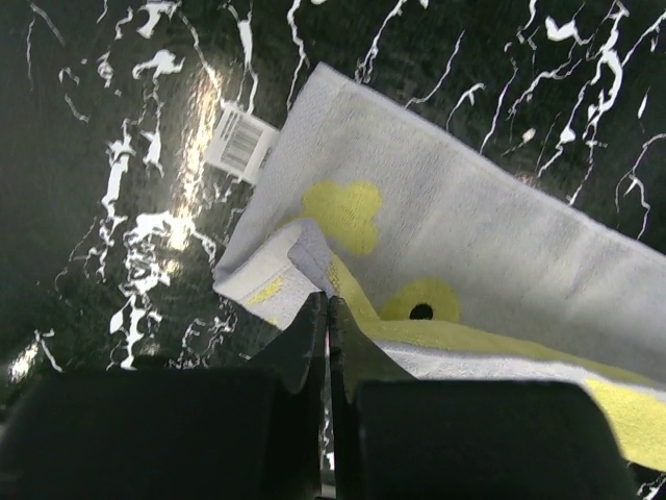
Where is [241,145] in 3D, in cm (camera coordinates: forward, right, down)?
(19.9, -4.5, -5.3)

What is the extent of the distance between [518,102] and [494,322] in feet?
0.425

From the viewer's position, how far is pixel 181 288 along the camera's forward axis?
0.748 ft

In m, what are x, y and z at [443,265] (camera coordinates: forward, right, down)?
(0.234, 0.063, 0.007)

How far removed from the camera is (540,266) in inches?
9.39

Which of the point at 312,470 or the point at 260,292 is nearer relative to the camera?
the point at 312,470

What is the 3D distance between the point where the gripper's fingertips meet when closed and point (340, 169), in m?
0.085

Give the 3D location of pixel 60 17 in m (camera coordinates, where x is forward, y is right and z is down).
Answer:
(0.172, -0.117, -0.101)

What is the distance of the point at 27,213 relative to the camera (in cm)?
20.4

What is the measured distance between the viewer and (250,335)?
0.801 ft

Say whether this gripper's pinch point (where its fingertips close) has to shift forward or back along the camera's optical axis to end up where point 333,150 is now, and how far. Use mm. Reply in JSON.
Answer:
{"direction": "forward", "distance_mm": 54}

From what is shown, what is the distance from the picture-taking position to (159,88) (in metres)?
0.186

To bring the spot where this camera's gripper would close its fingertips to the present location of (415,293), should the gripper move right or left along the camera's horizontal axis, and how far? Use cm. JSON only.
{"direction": "right", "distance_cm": 5.0}

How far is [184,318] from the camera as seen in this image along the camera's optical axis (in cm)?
23.6

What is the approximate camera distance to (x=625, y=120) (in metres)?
0.207

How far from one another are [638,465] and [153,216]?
1.308ft

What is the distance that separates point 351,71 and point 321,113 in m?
0.023

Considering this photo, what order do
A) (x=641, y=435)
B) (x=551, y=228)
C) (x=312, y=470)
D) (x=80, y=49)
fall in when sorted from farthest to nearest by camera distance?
(x=641, y=435)
(x=551, y=228)
(x=80, y=49)
(x=312, y=470)

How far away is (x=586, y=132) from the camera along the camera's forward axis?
8.19 inches

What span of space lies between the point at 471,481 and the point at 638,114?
24.6 centimetres

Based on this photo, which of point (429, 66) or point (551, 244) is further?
point (551, 244)

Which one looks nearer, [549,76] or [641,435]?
[549,76]

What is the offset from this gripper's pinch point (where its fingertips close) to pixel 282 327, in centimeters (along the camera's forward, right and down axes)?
(8.9, -2.9, 2.4)

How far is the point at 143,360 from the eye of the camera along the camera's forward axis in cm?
24.6

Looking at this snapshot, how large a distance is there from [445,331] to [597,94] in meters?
0.146

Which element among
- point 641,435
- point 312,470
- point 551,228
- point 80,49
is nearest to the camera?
point 312,470

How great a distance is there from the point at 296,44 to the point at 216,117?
0.163ft
